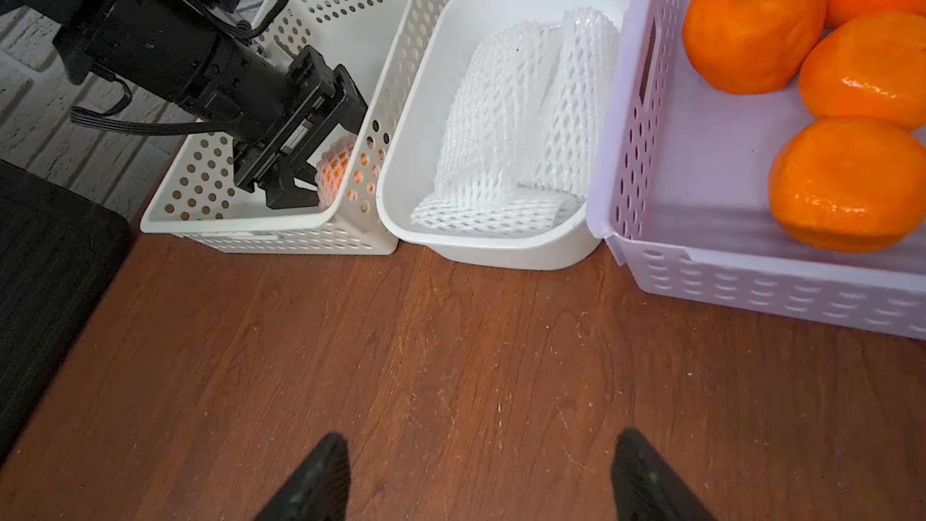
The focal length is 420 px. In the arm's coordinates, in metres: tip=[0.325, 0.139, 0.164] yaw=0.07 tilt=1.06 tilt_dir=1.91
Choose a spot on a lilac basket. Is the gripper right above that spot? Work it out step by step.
Lilac basket: at (674, 148)
Going straight down, the gripper lands at: (611, 474)
Gap right in the picture ≈ 0.067 m
Gap up in the picture ≈ 0.175 m
Picture right, in the arm's axes = (cos(yaw), sin(yaw)) = (cos(0.07), sin(0.07)) = (0.998, 0.070)
Picture up, in the arm's axes = (-sin(yaw), cos(yaw)) = (-0.070, 0.998)
Move = gap right × picture right + gap up × picture up = 0.067 × (0.998, 0.070) + 0.175 × (-0.070, 0.998) = (0.055, 0.179) m
Goal = tip + move = (0.325, 0.139) + (0.055, 0.179) = (0.380, 0.318) m
Length of the move = √(0.055² + 0.179²) = 0.187 m
Lined up (within 0.02 m)? 0.187 ≥ 0.02, so no
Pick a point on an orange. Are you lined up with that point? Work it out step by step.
Orange: at (757, 8)
Going straight down, the gripper lands at: (611, 474)
Gap right in the picture ≈ 0.120 m
Gap up in the picture ≈ 0.203 m
Picture right, in the arm's axes = (cos(yaw), sin(yaw)) = (cos(0.07), sin(0.07)) = (0.998, 0.070)
Picture up, in the arm's axes = (-sin(yaw), cos(yaw)) = (-0.070, 0.998)
Move = gap right × picture right + gap up × picture up = 0.120 × (0.998, 0.070) + 0.203 × (-0.070, 0.998) = (0.106, 0.211) m
Goal = tip + move = (0.325, 0.139) + (0.106, 0.211) = (0.431, 0.350) m
Length of the move = √(0.106² + 0.211²) = 0.236 m
Lined up (within 0.02 m)? 0.236 ≥ 0.02, so no
